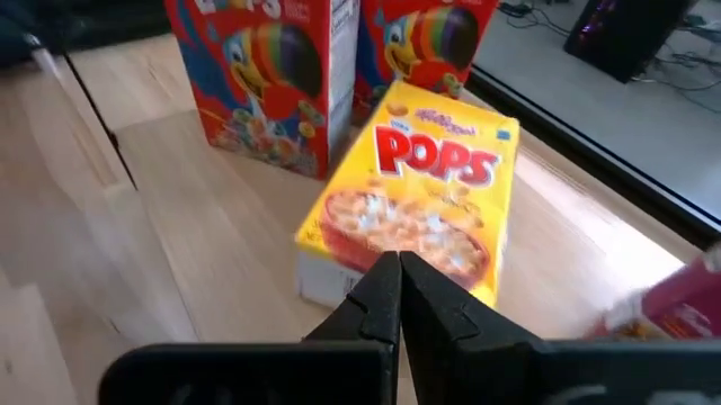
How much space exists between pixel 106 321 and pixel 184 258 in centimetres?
6.5

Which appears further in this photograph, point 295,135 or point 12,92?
point 12,92

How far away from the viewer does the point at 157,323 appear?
0.188 m

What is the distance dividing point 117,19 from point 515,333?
0.439 meters

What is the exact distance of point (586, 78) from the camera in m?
2.229

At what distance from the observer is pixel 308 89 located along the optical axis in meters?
0.166

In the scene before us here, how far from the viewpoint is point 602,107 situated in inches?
80.25

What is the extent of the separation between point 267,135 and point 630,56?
8.721ft

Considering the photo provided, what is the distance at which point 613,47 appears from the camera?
2187mm

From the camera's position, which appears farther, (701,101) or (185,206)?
(701,101)

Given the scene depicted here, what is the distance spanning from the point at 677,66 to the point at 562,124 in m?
2.868

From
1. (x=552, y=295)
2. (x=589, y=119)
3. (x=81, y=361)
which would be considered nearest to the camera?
(x=81, y=361)

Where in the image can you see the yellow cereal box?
[411,203]

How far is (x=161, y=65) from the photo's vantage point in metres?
0.330

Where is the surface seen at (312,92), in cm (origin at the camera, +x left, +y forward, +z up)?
(2.5, 16.7, 5.1)

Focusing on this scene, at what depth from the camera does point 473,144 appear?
0.582ft

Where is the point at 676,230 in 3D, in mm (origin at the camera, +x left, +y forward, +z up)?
(-236, 277, -20)

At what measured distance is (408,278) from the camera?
0.086 m
